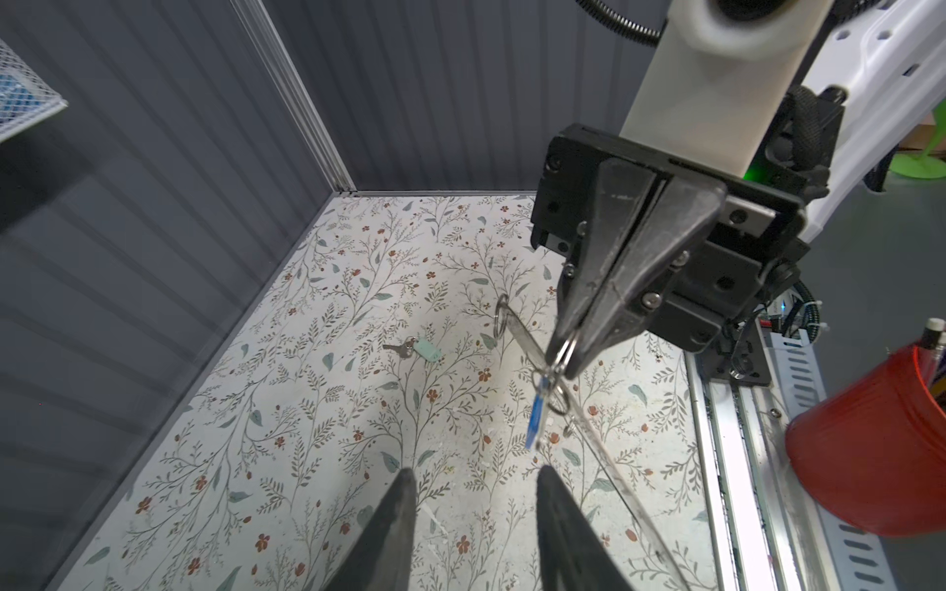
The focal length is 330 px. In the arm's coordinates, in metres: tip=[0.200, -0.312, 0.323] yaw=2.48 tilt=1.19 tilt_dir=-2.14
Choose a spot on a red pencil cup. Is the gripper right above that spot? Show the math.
Red pencil cup: at (865, 446)
Spot straight below the gripper: (538, 567)
Offset right in the picture ≈ 0.270 m
Offset up in the picture ≈ 0.060 m
Picture right, in the arm's axes = (cos(yaw), sin(yaw)) = (cos(2.48), sin(2.48)) = (-0.789, 0.614)
Picture up, in the arm's axes = (-sin(yaw), cos(yaw)) = (-0.614, -0.789)
Move = offset right · picture right + offset up · picture up = 0.270 · (-0.789, 0.614) + 0.060 · (-0.614, -0.789) = (-0.250, 0.118) m
New position = tip + move = (0.200, -0.312) + (-0.250, 0.118) = (-0.050, -0.194) m
Distance to move = √((-0.250)² + 0.118²) = 0.276 m
Lined up (within 0.02 m)? 0.276 ≥ 0.02, so no
